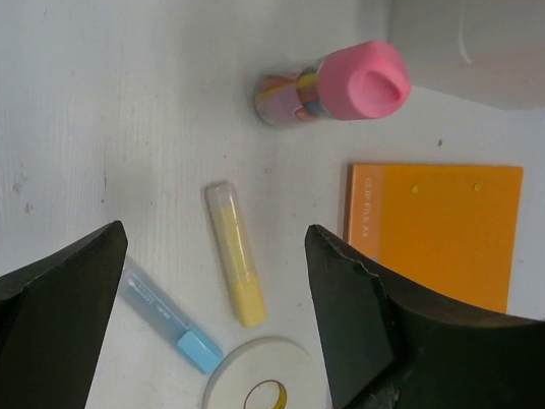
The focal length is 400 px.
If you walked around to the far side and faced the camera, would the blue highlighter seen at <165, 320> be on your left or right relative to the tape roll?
right

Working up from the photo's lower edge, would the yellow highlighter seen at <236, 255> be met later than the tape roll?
yes

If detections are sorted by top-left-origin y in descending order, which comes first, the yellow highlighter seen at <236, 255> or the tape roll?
the tape roll

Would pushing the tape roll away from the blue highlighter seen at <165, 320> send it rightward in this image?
yes

